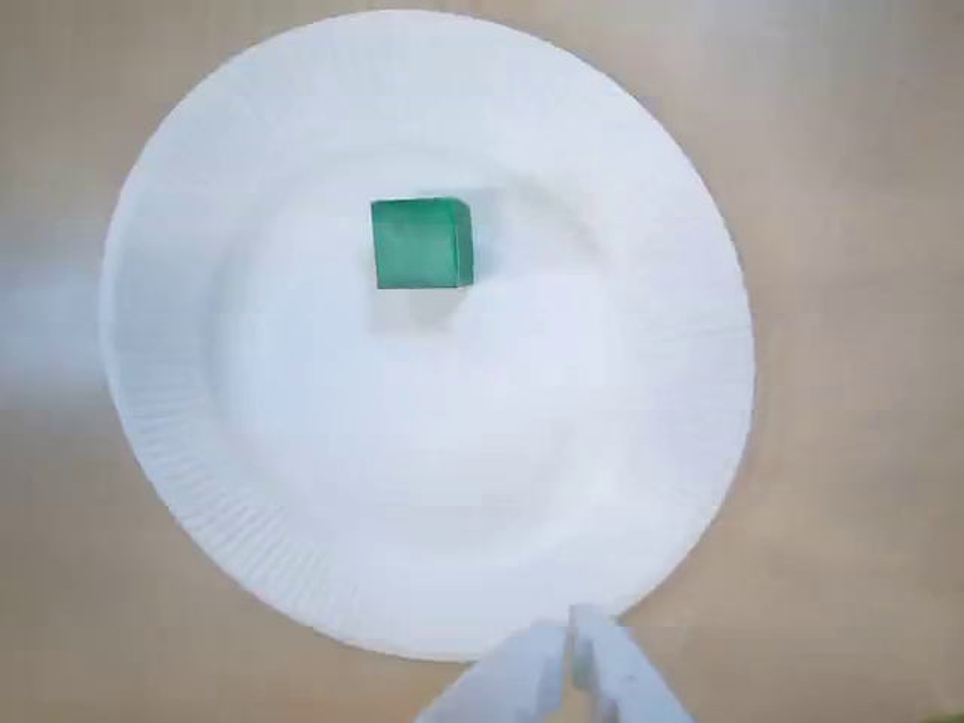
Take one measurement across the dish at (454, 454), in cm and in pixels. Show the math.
Actual size ~ 19.2 cm
Edge pixels: (106, 366), (753, 366)
Size in pixels = 753 - 106 = 647 px
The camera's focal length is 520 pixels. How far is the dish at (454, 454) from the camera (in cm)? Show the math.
Distance from the camera = focal length * actual size / size in pixels = 520 * 19.2 / 647 = 15.4 cm
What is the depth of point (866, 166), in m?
0.14
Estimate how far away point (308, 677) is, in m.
0.20
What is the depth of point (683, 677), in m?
0.19
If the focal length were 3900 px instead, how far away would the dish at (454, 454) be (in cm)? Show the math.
Distance from the camera = focal length * actual size / size in pixels = 3900 * 19.2 / 647 = 115.7 cm
